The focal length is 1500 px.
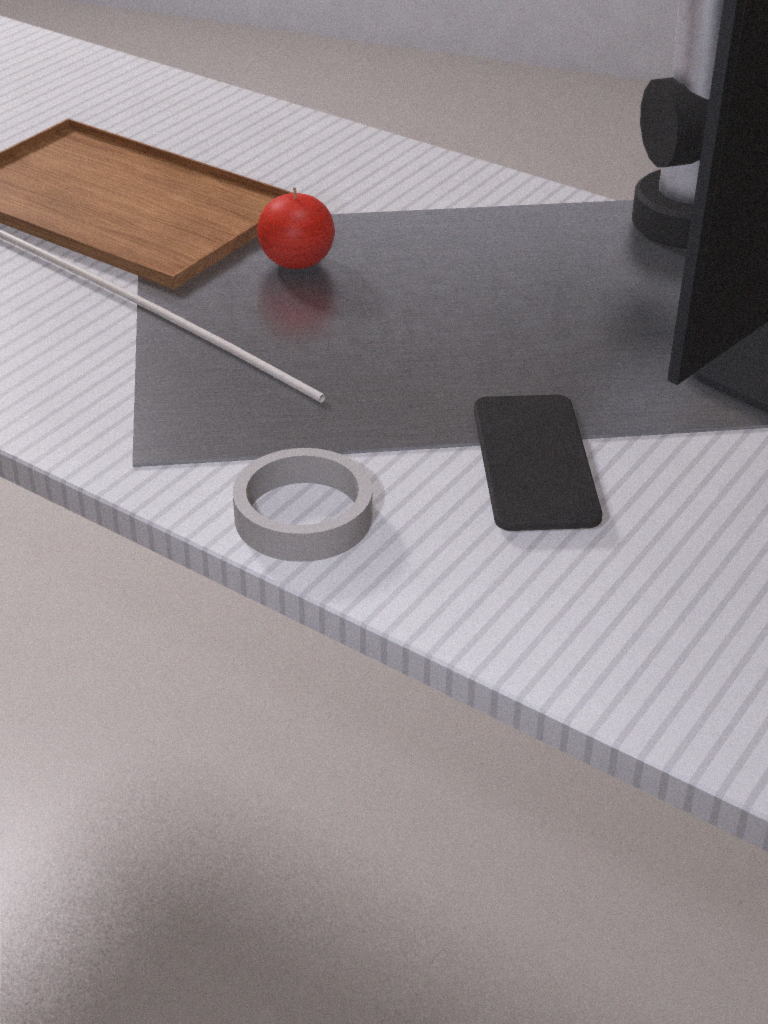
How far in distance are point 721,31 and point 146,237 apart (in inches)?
24.83

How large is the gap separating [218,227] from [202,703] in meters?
0.998

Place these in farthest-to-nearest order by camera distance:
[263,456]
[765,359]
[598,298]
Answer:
[598,298], [765,359], [263,456]

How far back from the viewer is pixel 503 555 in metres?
0.995

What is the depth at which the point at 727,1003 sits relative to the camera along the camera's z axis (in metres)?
1.792

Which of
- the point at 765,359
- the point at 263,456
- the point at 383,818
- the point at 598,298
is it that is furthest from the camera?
the point at 383,818

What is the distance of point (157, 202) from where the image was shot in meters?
1.371

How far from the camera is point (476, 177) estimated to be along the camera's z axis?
1.428 metres

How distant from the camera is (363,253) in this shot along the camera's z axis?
51.40 inches

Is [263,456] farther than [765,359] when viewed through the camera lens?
No

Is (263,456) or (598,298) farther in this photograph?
(598,298)

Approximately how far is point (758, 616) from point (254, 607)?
1.453 meters

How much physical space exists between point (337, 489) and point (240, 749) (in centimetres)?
112.3

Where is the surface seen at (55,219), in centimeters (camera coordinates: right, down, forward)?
(-29.5, -26.2, 134.4)

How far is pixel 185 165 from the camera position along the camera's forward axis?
1427 millimetres

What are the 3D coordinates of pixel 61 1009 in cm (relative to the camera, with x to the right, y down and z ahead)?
(-38.3, 59.1, 178.0)

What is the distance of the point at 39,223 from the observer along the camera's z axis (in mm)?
1338

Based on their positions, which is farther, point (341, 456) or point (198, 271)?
point (198, 271)

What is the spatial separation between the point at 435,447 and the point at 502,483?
0.236 feet

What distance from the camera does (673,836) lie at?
6.521 ft

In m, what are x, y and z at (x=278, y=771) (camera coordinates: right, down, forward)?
(-0.146, 0.359, 2.072)

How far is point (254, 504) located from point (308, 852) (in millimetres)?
1032

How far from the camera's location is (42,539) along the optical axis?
2458mm
